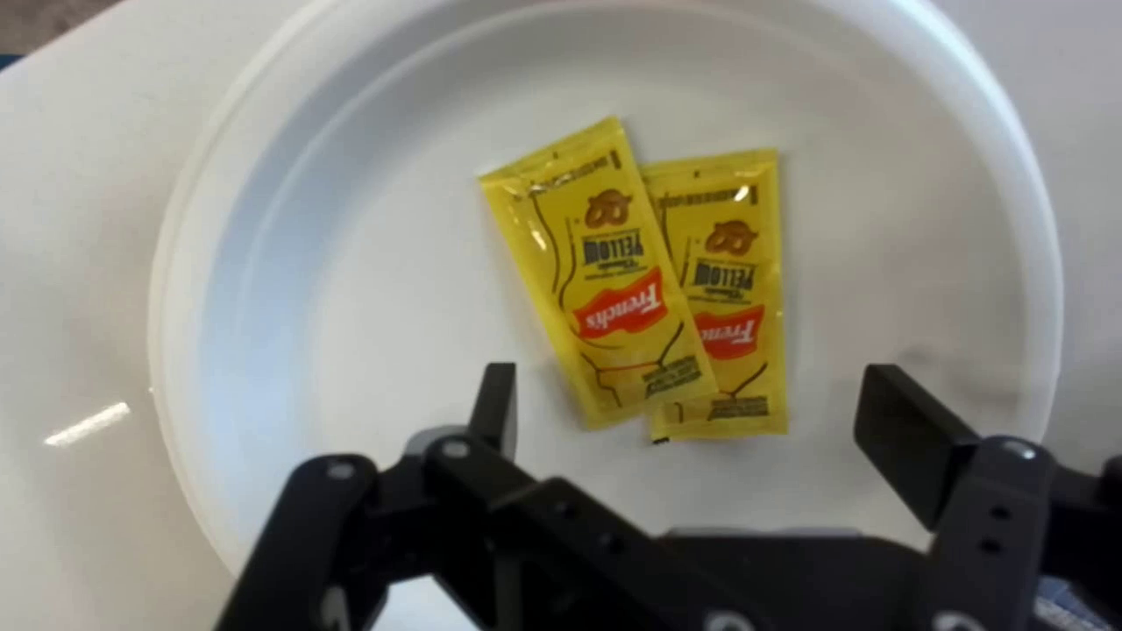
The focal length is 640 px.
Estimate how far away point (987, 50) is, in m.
0.155
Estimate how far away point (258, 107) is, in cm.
13.6
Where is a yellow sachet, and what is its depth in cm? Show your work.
Pixel: (566, 195)
Endpoints: (547, 147), (656, 403)
Size in pixels = sqrt((656 - 547)^2 + (403 - 147)^2) = 278 px
Real size: about 7.4 cm
Distance = focal length * real size / size in pixels = 640 * 7.4 / 278 = 17.0 cm
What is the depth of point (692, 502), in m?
0.191
